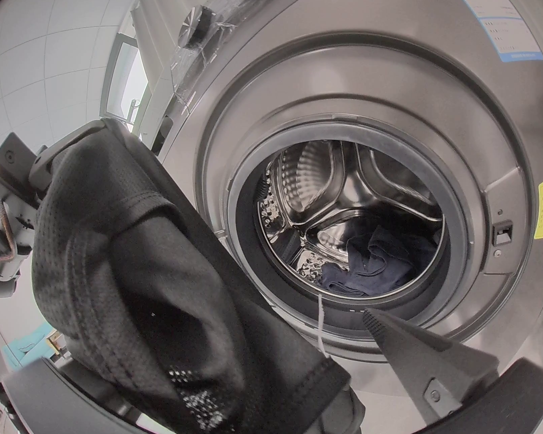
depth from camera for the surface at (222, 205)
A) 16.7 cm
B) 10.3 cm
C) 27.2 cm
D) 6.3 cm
C)
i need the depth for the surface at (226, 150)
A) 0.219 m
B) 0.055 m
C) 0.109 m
A)
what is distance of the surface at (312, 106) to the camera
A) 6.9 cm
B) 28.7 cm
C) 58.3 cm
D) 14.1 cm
D)
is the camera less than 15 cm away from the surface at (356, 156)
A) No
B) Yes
A)
